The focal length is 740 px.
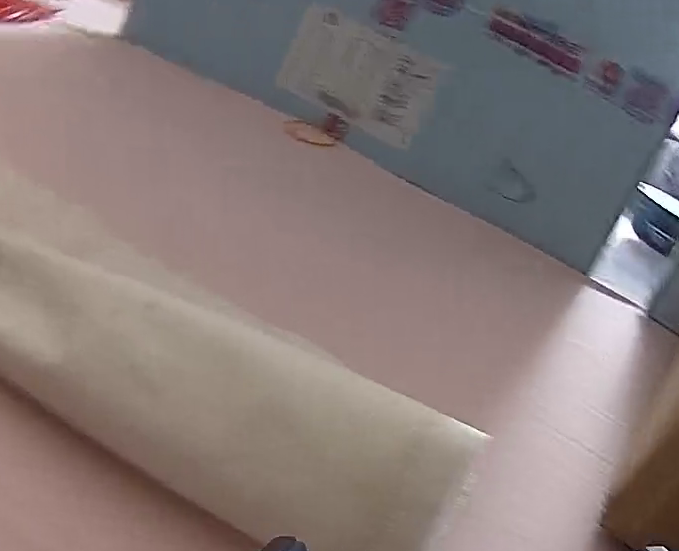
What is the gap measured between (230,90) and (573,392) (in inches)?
15.60

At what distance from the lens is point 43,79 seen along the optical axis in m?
0.489

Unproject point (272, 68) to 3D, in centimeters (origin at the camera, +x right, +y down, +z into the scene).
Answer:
(-6.0, -17.5, 61.3)

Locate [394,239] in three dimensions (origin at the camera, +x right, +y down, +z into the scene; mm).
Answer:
(33, -22, 454)

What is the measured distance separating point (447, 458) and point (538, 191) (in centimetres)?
38.4

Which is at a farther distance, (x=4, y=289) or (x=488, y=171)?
(x=488, y=171)

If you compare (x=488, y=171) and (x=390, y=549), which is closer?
(x=390, y=549)

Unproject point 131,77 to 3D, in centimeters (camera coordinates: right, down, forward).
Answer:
(-16.6, -15.7, 55.8)

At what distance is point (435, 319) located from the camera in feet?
1.242

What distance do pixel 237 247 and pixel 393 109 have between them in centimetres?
25.6

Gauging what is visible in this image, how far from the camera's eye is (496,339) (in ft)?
1.263

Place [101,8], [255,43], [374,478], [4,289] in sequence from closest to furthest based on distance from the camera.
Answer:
1. [374,478]
2. [4,289]
3. [255,43]
4. [101,8]

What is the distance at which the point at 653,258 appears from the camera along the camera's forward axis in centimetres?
67.7

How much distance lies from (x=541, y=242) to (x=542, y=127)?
0.088 metres

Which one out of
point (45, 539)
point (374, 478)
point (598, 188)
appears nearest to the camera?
point (45, 539)

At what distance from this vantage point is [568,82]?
518mm

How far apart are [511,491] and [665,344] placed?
266 mm

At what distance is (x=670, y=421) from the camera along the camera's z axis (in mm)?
245

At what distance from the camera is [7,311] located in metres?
0.244

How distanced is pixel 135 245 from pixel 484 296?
0.664 ft

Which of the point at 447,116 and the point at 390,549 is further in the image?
the point at 447,116

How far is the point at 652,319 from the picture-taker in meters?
0.517

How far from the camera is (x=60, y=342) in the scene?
234mm
